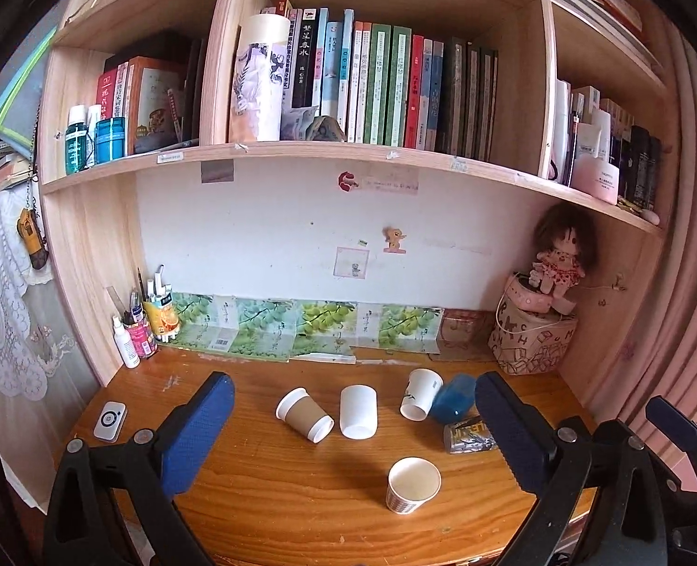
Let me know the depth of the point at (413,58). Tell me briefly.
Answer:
Seen from the camera, the point at (413,58) lies at a depth of 333mm.
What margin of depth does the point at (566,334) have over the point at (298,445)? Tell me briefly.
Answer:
The point at (566,334) is more remote from the camera than the point at (298,445) by 119mm.
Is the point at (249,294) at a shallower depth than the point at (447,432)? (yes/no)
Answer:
no
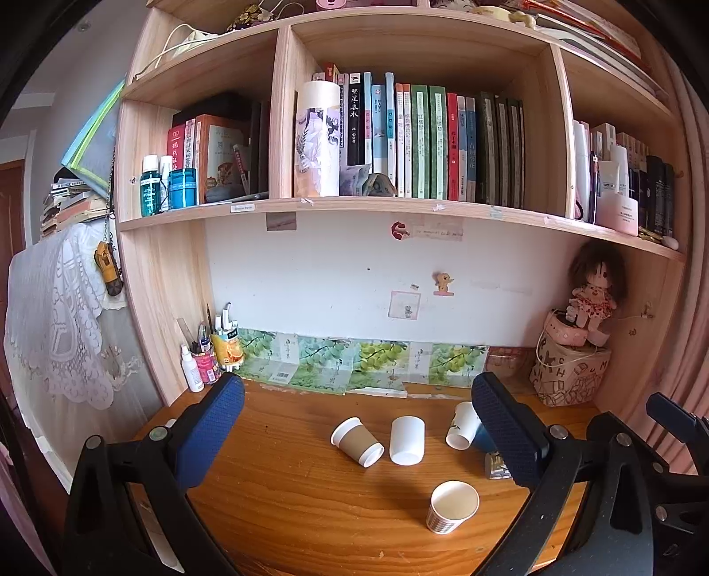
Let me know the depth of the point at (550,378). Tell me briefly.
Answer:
Seen from the camera, the point at (550,378) lies at a depth of 532mm.
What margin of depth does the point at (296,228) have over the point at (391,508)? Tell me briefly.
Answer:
The point at (296,228) is more remote from the camera than the point at (391,508) by 291mm.
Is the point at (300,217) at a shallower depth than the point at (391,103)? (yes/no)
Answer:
no
